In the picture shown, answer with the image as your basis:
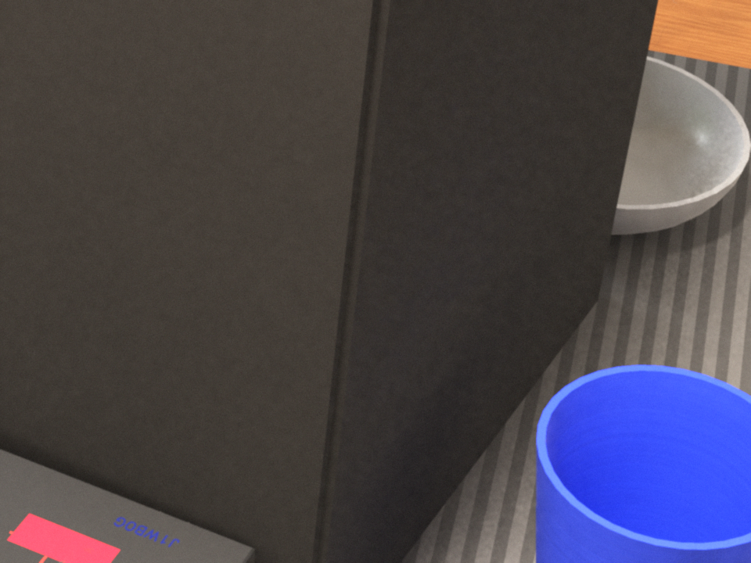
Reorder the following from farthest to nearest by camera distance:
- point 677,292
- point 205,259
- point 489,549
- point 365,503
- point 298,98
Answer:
point 677,292
point 489,549
point 365,503
point 205,259
point 298,98

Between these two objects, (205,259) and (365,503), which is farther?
(365,503)

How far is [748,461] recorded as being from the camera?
0.78m

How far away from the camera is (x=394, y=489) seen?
31.30 inches

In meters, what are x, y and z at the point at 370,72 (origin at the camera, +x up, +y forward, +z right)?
(0.060, 0.631, -0.001)

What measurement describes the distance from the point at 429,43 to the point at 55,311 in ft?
0.56

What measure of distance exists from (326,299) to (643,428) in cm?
16.6

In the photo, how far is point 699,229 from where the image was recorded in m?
1.03

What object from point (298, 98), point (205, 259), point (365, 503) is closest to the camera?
point (298, 98)

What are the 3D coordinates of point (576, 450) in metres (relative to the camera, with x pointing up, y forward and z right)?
(-0.060, 0.787, 0.072)

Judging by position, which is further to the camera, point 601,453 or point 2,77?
point 601,453

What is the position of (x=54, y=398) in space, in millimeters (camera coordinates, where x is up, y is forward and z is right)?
(-41, 768, -112)

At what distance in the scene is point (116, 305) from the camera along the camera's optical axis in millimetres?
728

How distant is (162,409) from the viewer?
0.74 meters

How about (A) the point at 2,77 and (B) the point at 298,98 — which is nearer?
(B) the point at 298,98

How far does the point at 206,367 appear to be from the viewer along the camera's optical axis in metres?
0.72

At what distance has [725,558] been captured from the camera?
0.72 m

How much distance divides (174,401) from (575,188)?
0.21 meters

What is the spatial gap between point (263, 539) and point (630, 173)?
0.36 metres

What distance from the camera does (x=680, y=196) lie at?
103.4 cm

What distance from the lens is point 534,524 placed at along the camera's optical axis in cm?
86.2

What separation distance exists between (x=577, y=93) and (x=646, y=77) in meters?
0.26
